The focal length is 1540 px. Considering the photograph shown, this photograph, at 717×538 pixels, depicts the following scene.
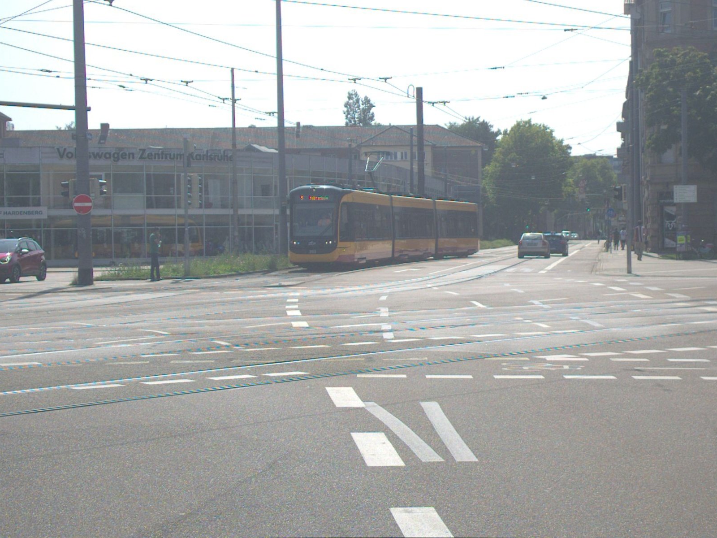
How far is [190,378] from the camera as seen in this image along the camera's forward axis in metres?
15.5

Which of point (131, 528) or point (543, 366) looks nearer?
point (131, 528)

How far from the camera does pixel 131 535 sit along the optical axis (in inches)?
310

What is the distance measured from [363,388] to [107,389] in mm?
2395

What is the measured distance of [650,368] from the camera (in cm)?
1636

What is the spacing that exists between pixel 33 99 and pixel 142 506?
39.5 metres

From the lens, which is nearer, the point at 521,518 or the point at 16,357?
the point at 521,518

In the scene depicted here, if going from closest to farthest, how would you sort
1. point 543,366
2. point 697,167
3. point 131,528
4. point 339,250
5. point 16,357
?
point 131,528
point 543,366
point 16,357
point 339,250
point 697,167

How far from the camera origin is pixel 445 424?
11.9 meters

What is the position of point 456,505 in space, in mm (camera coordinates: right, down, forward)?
(566, 1354, 8836)

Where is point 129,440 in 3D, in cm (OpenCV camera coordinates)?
(-166, 124, 1115)

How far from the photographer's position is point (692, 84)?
7371 centimetres

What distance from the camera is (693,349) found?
18.3m

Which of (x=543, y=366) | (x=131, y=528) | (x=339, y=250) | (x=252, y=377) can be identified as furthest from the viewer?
(x=339, y=250)

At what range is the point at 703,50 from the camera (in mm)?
74161

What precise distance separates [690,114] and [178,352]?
59149 mm

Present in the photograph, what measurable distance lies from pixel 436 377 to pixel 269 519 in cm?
724

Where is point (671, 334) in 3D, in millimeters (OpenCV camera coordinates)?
(4236, 883, 20741)

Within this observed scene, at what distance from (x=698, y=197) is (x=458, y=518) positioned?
201ft

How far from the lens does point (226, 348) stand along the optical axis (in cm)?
1939

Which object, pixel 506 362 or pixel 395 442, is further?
pixel 506 362

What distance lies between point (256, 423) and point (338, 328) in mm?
11086

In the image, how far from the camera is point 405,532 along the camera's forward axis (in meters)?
7.94
